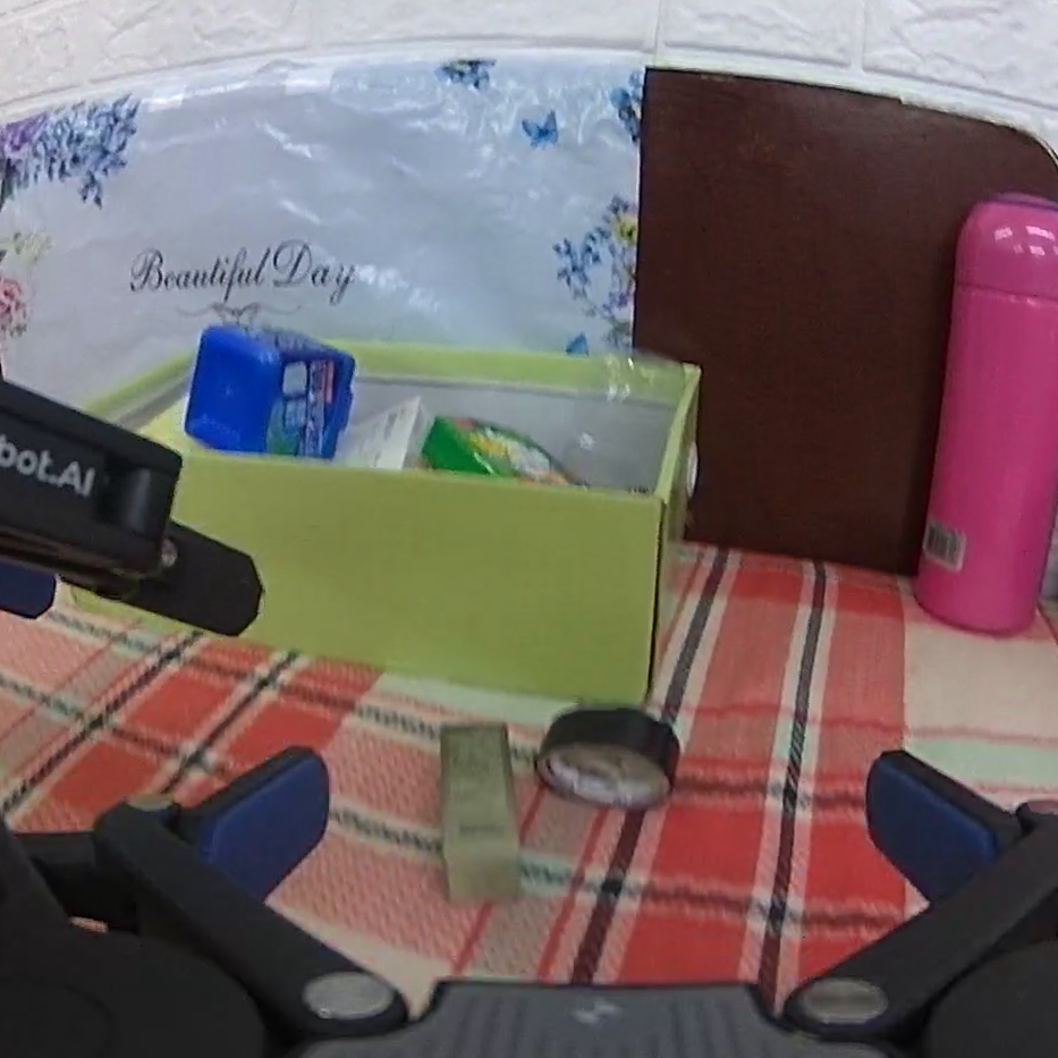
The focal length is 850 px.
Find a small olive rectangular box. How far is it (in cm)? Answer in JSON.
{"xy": [481, 812], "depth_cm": 23.8}
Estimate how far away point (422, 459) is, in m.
0.360
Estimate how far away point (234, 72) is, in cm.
41.9
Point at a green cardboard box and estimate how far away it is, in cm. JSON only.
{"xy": [411, 550], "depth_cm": 29.7}
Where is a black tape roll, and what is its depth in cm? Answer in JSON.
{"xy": [608, 743], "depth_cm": 26.3}
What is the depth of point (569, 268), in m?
0.407
